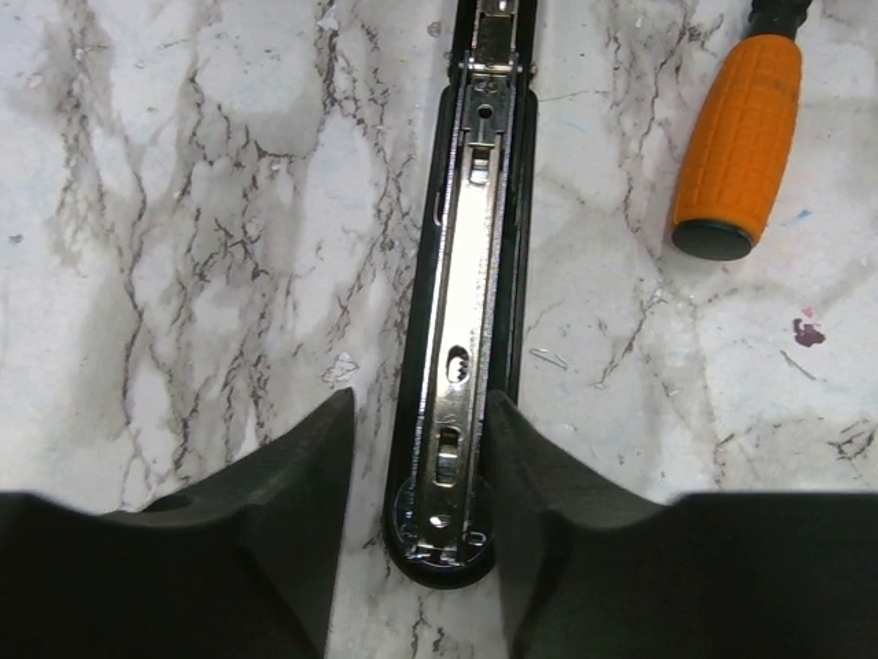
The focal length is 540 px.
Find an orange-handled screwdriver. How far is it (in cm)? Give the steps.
Pixel: (742, 137)
Endpoints: (701, 112), (791, 140)
Apparent size = √((791 - 701)² + (140 - 112)²) = 94 px
Physical size ≈ 2.5 cm
Distance from the camera = focal length × physical size / apparent size = 540 × 2.5 / 94 = 14.4 cm
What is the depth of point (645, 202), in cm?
16.9
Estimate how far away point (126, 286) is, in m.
0.177
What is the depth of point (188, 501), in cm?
7.5
